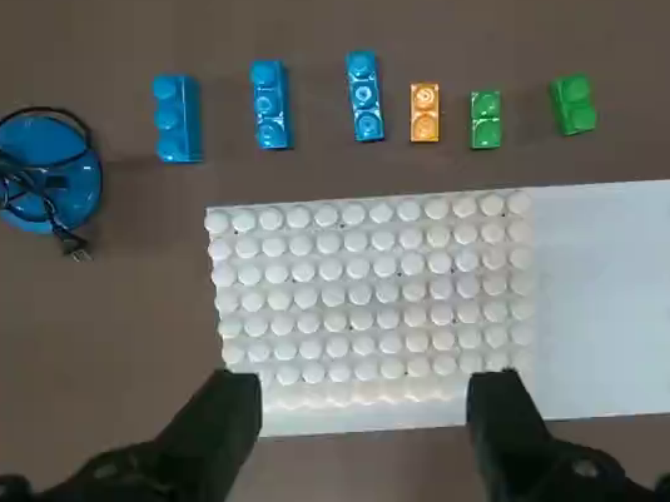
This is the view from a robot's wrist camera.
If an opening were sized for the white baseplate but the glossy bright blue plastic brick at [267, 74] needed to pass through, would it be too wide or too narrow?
Too wide
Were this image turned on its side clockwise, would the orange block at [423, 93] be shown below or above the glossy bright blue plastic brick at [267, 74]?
Below
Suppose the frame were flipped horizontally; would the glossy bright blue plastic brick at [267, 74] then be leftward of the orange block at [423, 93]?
No
